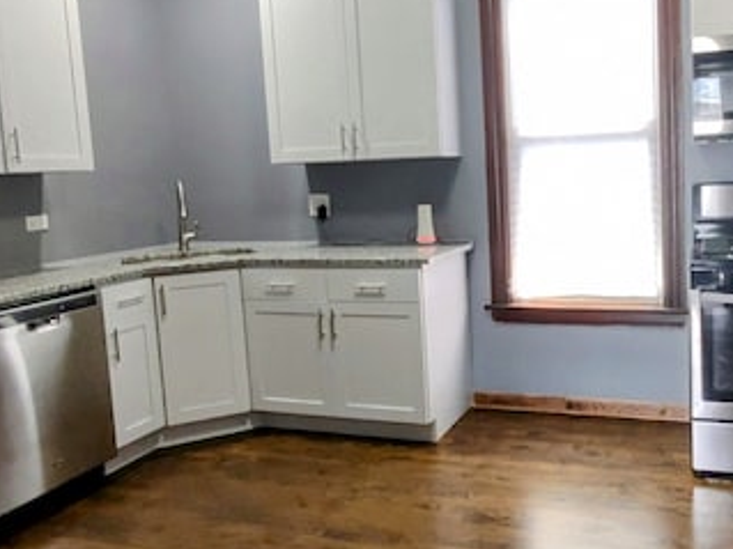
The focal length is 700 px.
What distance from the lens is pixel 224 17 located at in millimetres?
4244

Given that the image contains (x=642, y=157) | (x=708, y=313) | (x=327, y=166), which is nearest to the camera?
(x=708, y=313)

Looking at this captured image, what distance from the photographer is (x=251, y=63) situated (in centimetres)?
421

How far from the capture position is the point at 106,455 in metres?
3.35

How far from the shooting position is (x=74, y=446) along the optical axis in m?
3.21

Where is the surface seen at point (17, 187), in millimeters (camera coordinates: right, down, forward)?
(-1630, -431, 3698)

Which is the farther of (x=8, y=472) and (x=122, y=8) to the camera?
(x=122, y=8)

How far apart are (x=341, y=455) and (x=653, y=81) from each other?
2.35 metres

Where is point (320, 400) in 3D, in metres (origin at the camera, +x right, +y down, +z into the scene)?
(-0.20, 0.62, 3.62)

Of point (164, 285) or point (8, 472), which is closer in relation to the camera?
point (8, 472)

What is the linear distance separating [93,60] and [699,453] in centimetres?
365

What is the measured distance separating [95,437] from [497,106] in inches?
94.7

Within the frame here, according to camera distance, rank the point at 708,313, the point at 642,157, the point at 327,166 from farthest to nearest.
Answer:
the point at 327,166 → the point at 642,157 → the point at 708,313

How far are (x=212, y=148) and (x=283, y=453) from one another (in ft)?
6.34

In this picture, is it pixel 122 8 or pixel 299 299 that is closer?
pixel 299 299

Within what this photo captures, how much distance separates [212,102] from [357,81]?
3.85 ft

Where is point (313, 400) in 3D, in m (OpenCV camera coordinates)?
(-0.24, 0.62, 3.64)

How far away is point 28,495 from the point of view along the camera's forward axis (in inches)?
120

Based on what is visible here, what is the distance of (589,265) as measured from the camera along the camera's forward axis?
3491mm

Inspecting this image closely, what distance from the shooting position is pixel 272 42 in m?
3.75

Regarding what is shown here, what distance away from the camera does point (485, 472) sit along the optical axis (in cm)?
306

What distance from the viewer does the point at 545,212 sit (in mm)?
3564

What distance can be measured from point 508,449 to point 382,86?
189cm
